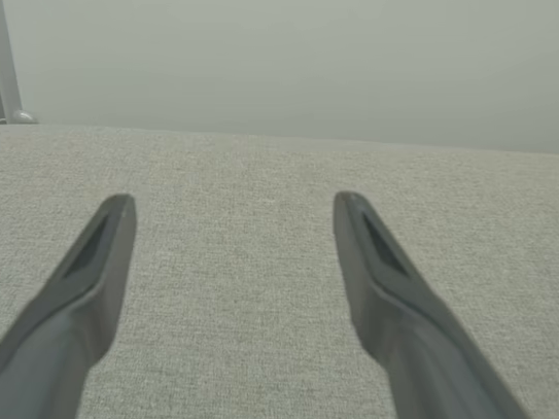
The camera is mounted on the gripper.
Taking depth into account, what's the distance between the surface at (19,13) and the surface at (26,280)?
Roughly 19 inches
Give me the range from the camera to the surface at (80,368).
Roughly 3 inches
Judge whether the surface at (522,98) lies more than 14 inches away from the camera. (yes/no)
Yes
Estimate, in the real 3D scene, the distance from the surface at (280,418) to the surface at (80,368).
Roughly 7 inches
Which one is closer up, the surface at (268,279) or the surface at (280,418)?
The surface at (280,418)
I need to know which is nearer the camera, the surface at (67,219) or the surface at (19,13).
The surface at (67,219)
The surface at (26,280) — depth?
Roughly 11 inches
